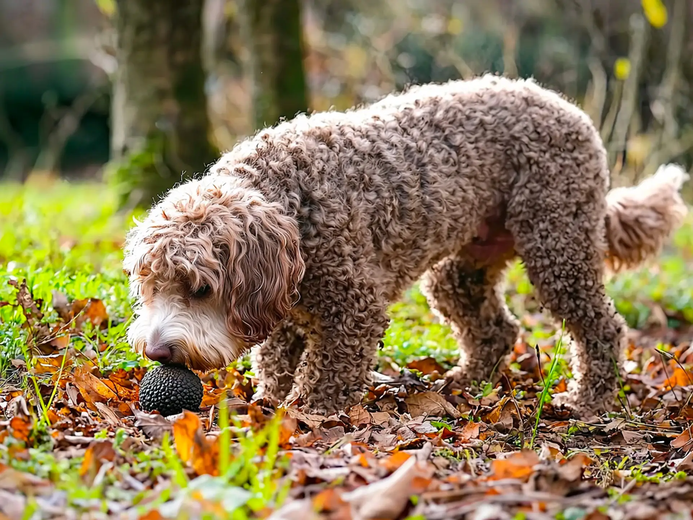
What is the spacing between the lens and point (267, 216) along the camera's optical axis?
3.79 metres

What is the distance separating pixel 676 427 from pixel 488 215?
1.54 meters

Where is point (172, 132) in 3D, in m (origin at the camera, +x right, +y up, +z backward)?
(-1.70, 1.25, -8.24)

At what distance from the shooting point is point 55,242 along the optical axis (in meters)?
6.23

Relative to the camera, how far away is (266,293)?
12.3ft

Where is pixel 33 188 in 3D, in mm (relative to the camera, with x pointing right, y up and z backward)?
(-4376, 1003, -11805)

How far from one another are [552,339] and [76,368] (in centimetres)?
348

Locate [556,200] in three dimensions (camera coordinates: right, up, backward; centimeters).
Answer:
(119, 34, -480)

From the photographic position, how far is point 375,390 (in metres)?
4.57

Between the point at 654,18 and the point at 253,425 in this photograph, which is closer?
the point at 253,425

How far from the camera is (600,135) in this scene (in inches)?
374

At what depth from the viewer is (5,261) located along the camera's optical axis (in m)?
5.74

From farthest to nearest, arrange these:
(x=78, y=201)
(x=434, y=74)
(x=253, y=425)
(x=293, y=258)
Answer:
(x=434, y=74), (x=78, y=201), (x=293, y=258), (x=253, y=425)

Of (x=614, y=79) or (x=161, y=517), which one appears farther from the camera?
(x=614, y=79)

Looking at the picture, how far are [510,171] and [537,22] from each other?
33.6 ft

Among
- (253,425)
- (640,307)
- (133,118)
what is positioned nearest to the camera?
(253,425)

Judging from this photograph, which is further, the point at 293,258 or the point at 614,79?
the point at 614,79

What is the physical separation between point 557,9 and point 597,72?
3.62 meters

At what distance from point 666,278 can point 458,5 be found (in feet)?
28.8

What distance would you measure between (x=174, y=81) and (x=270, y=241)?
4999mm

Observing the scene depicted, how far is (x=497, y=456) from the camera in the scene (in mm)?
3416

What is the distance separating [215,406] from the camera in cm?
378

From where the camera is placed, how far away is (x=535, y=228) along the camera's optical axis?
191 inches
